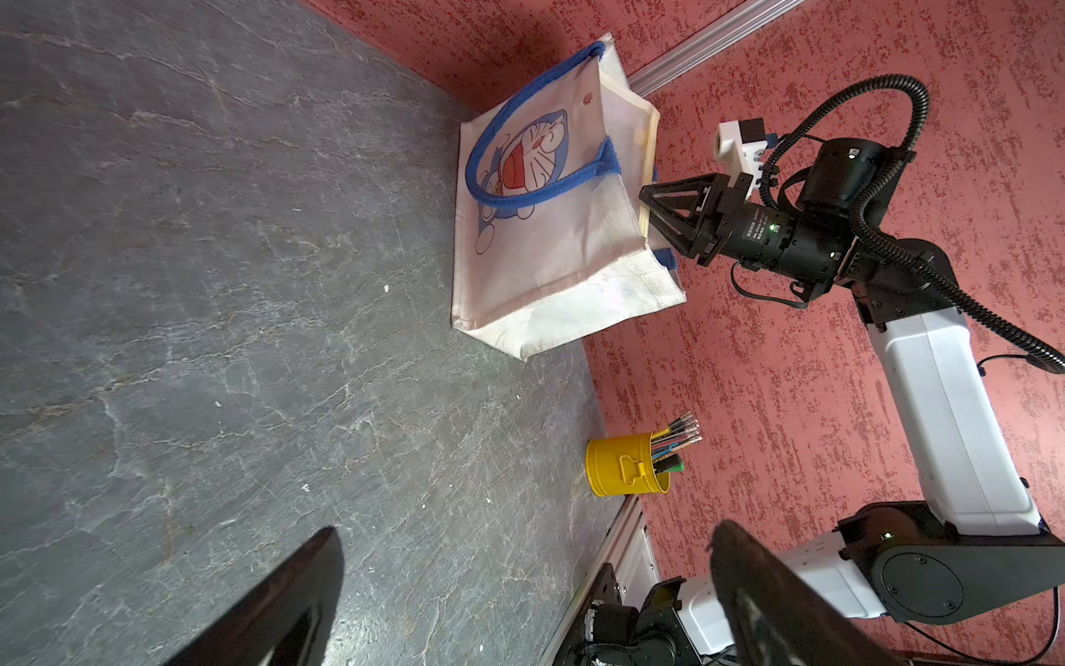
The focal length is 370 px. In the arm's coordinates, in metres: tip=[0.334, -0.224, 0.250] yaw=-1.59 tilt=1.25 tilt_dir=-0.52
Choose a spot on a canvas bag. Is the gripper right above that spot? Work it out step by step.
Canvas bag: at (547, 242)
Going straight down, the gripper lands at: (183, 549)
Offset right in the image ≈ 0.174 m
Offset up in the image ≈ 0.268 m
Image right, in the arm's axes = (cos(yaw), sin(yaw)) = (cos(-1.59), sin(-1.59)) = (-0.019, -1.000)
Image up, in the arm's axes = (-sin(yaw), cos(yaw)) = (1.000, -0.019)
Move = offset right * image right + offset up * image up = 0.174 * (-0.019, -1.000) + 0.268 * (1.000, -0.019) = (0.265, -0.179) m
Target = tip + move = (0.334, -0.224) + (0.265, -0.179) = (0.599, -0.403) m
Distance to move = sqrt(0.265^2 + (-0.179)^2) = 0.320 m
Lined up (within 0.02 m)? 0.320 >= 0.02, so no
